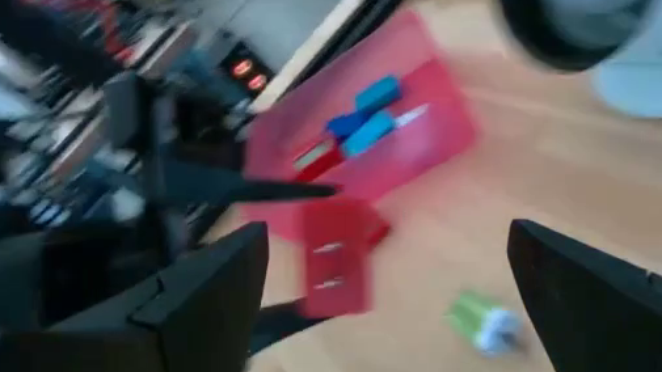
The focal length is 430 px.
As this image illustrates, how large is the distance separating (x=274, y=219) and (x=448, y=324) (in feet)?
0.727

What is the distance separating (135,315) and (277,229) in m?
0.414

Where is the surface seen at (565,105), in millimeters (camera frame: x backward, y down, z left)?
(-346, -68, -199)

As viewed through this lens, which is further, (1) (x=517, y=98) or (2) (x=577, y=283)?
(1) (x=517, y=98)

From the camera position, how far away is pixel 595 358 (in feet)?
0.241

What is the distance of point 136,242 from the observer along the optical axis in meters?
0.189

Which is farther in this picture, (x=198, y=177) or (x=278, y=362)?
(x=278, y=362)

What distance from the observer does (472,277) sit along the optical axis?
12.45 inches

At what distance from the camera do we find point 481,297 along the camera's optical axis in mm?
274

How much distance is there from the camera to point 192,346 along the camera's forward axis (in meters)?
0.071

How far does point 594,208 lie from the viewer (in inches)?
11.21

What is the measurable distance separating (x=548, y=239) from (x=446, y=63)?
433mm

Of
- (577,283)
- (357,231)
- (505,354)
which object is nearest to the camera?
(577,283)

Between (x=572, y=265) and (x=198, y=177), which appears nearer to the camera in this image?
(x=572, y=265)

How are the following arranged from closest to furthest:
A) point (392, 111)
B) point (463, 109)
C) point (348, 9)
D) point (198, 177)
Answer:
1. point (198, 177)
2. point (463, 109)
3. point (392, 111)
4. point (348, 9)

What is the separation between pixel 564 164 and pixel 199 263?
0.314 meters

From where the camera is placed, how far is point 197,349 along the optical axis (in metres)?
0.072

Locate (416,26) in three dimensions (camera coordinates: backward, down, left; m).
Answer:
(-0.498, -0.191, -0.102)

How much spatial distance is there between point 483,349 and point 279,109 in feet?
1.398

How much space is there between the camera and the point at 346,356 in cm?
34.9

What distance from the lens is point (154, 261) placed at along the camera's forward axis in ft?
0.625

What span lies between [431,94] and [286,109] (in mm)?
214

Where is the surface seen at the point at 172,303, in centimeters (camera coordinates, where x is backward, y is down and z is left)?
(-6.7, 1.8, 2.4)
